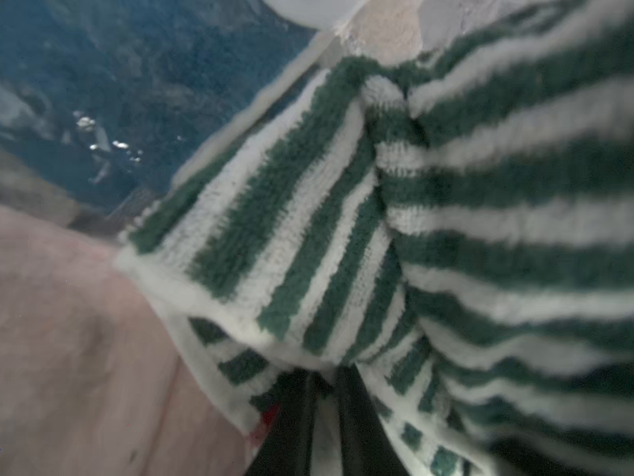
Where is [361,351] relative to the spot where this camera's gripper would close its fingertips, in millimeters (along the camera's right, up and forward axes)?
(13, 6, 7)

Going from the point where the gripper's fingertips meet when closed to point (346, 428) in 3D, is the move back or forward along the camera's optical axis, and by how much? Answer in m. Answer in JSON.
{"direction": "back", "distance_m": 0.030}

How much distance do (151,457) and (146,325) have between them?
40 millimetres

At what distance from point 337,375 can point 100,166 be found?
9.5 cm

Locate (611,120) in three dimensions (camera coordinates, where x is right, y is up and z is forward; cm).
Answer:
(5.2, 1.9, 4.3)

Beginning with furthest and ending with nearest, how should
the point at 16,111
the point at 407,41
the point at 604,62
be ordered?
the point at 407,41, the point at 16,111, the point at 604,62

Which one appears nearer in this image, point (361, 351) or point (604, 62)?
point (604, 62)

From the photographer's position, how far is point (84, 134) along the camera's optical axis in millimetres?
82

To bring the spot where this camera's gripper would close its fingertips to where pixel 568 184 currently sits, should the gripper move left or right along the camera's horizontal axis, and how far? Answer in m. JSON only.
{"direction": "right", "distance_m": 0.043}

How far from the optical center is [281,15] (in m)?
0.102

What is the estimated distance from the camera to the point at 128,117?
8.6cm

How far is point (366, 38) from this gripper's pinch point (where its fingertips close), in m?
0.134

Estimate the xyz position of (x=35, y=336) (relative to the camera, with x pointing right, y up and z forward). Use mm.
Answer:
(-80, -26, 80)

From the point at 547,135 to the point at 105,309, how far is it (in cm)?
12.2

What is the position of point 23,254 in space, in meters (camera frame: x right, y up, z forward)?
(-0.082, -0.004, 0.079)

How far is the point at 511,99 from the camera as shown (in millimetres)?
51

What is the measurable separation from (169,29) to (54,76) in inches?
1.42

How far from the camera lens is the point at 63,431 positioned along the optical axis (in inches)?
3.26

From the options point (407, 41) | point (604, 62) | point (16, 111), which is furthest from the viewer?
point (407, 41)

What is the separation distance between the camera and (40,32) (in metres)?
0.077

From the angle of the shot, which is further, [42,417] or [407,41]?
[407,41]

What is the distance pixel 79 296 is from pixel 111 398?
1.23 inches

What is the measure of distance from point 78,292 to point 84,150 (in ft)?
0.131

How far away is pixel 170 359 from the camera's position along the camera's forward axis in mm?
93

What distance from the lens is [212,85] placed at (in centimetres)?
9.4

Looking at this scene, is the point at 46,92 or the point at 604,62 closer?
the point at 604,62

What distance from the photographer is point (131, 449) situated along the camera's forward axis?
89 mm
